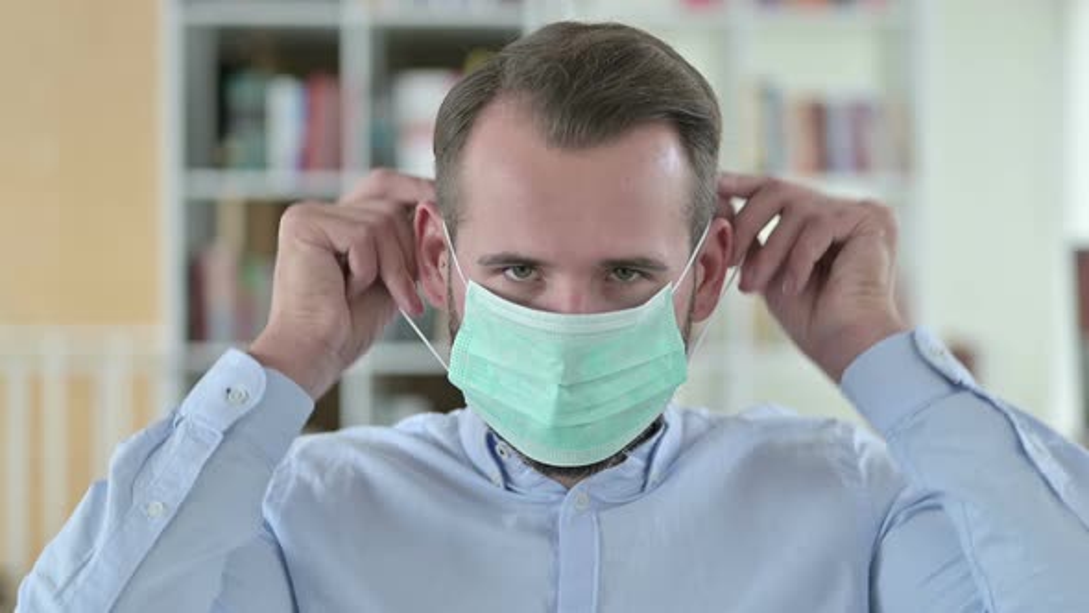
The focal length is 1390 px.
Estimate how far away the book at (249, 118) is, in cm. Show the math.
Edges: (248, 69), (243, 168)
Actual size ≈ 28.1 cm
Apparent size = √((248 − 243)² + (168 − 69)²) = 99 px
Distance from the camera = focal length × actual size ÷ apparent size = 1390 × 28.1 ÷ 99 = 394.5 cm
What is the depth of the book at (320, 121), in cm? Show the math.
Edges: (322, 73), (322, 169)
Actual size ≈ 27.3 cm
Apparent size = 169 − 73 = 96 px
Distance from the camera = focal length × actual size ÷ apparent size = 1390 × 27.3 ÷ 96 = 395.3 cm
